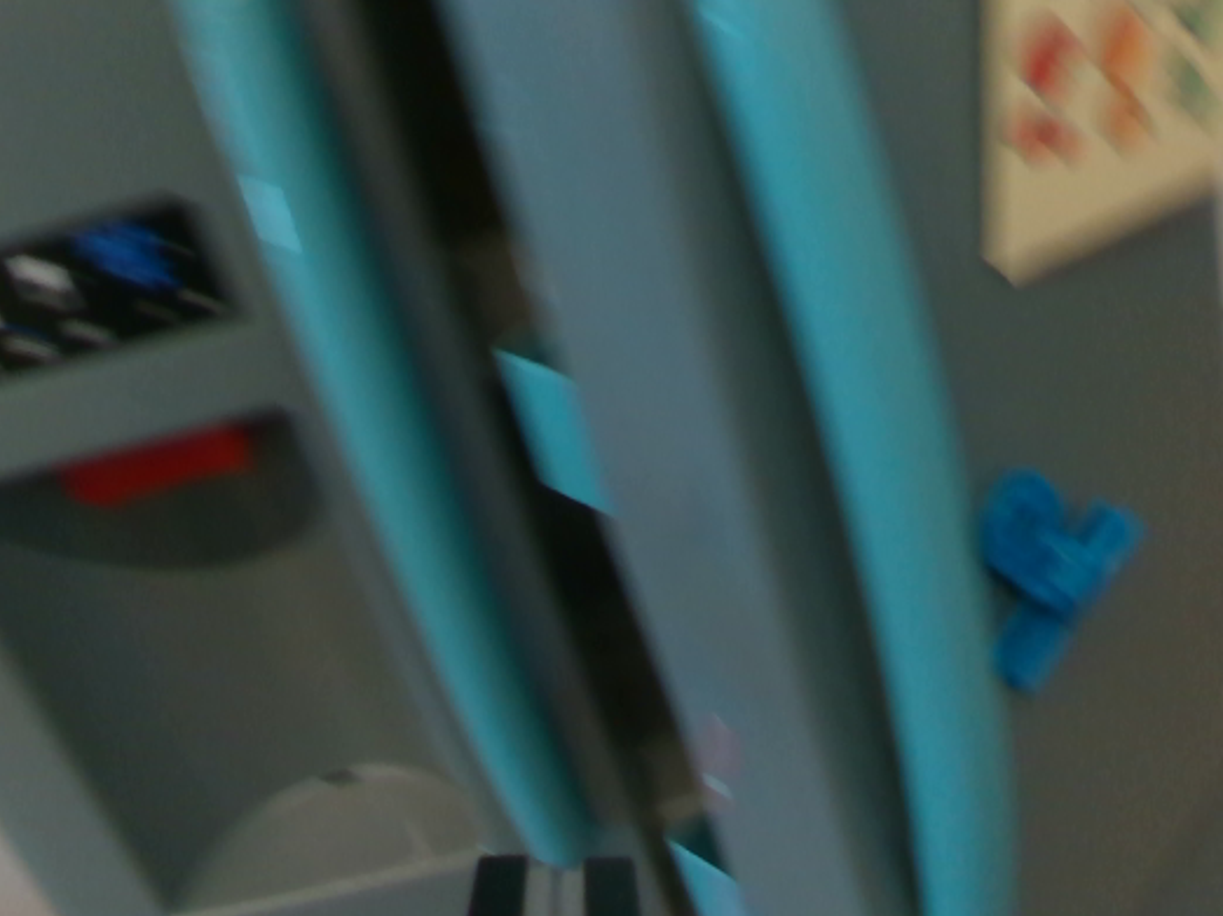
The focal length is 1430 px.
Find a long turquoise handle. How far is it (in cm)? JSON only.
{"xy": [779, 64], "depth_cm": 21.9}
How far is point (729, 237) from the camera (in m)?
0.23
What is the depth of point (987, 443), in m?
0.31
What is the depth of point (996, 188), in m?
0.29
